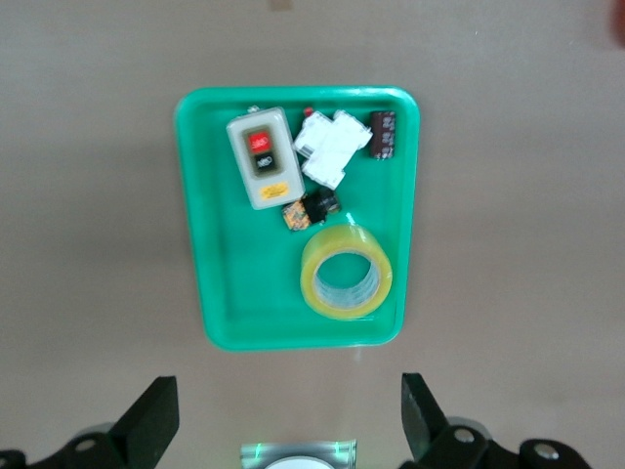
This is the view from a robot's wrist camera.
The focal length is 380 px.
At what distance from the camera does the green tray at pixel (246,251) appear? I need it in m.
It's roughly 0.485m from the lens.

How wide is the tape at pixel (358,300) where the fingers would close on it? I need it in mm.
I'd say 108mm.

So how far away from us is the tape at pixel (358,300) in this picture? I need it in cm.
48.2cm.

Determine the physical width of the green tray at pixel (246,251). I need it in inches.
That'd be about 10.4in.

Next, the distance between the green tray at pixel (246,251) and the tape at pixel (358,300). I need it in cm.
Roughly 15.6cm.

